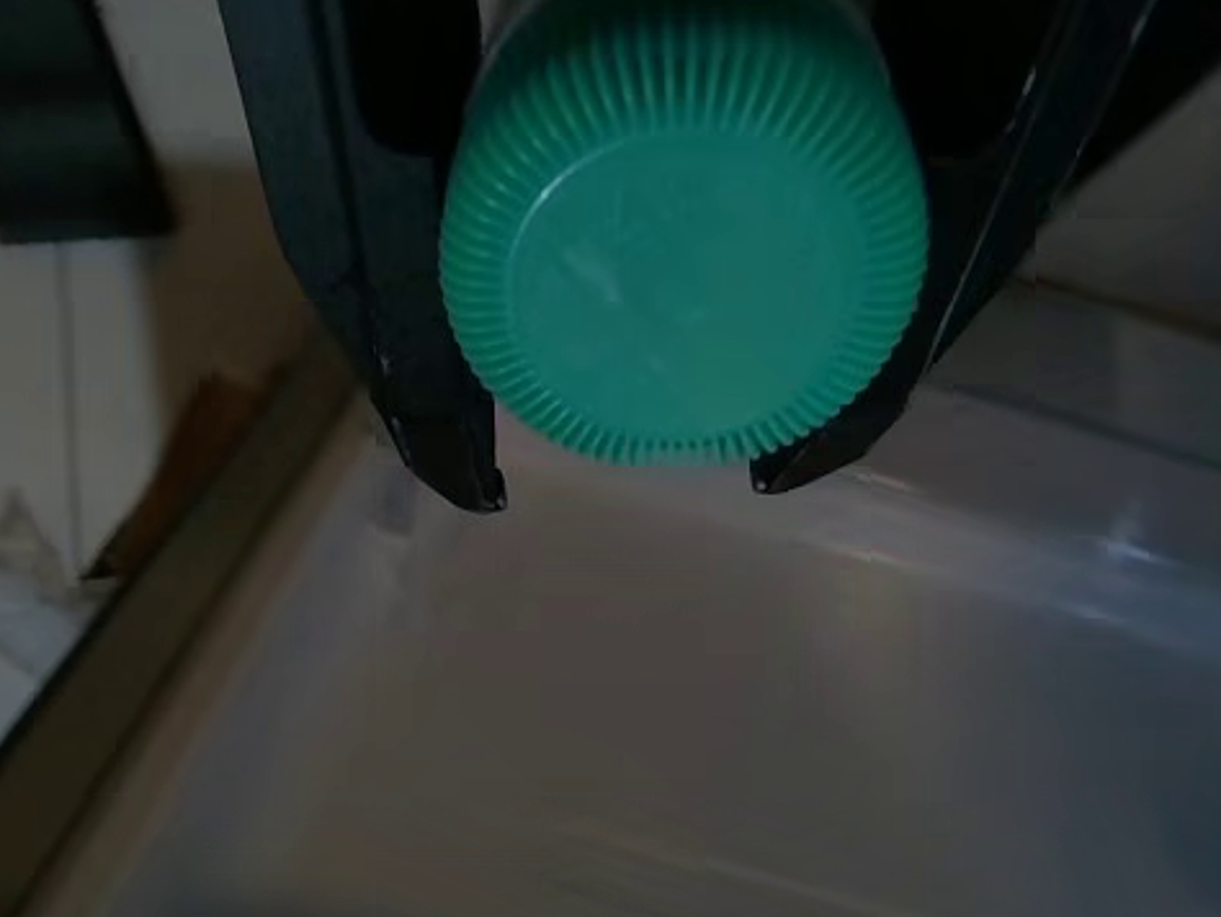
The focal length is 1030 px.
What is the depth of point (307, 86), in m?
0.065
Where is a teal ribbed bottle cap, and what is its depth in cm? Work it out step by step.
Pixel: (686, 202)
Edge pixels: (444, 217), (926, 217)
Apparent span = 926 - 444 = 482 px
Real span ~ 3.2 cm
Distance = focal length * real span / apparent span = 1030 * 3.2 / 482 = 6.8 cm
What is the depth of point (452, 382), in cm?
8.1
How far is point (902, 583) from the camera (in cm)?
38.4
